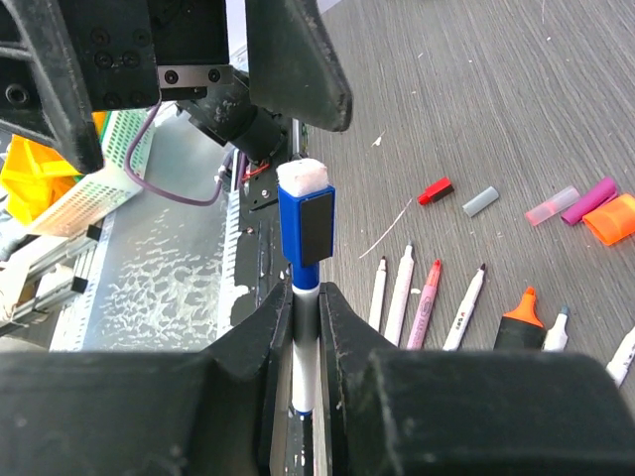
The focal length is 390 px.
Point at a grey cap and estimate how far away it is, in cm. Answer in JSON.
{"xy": [488, 195], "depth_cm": 33.6}
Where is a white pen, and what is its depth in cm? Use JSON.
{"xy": [463, 312], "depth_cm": 31.0}
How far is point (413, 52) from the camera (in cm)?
47.4
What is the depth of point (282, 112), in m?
0.151
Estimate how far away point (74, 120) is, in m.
0.094
